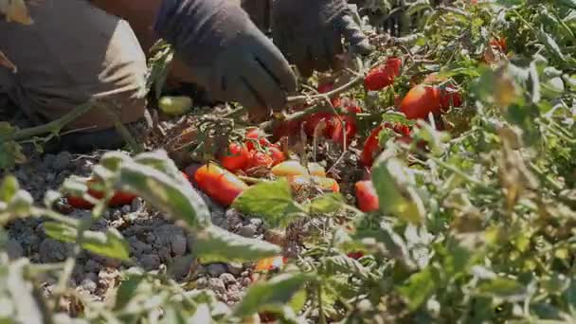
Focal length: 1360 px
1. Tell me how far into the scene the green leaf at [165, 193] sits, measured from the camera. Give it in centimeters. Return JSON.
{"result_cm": 107.0}
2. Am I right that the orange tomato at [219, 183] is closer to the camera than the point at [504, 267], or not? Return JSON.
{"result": false}
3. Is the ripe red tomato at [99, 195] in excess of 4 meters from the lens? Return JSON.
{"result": false}
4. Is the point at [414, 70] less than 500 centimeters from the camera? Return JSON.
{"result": true}
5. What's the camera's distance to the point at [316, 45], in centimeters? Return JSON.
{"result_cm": 174.7}
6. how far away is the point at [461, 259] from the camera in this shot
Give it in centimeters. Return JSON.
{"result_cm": 105.7}
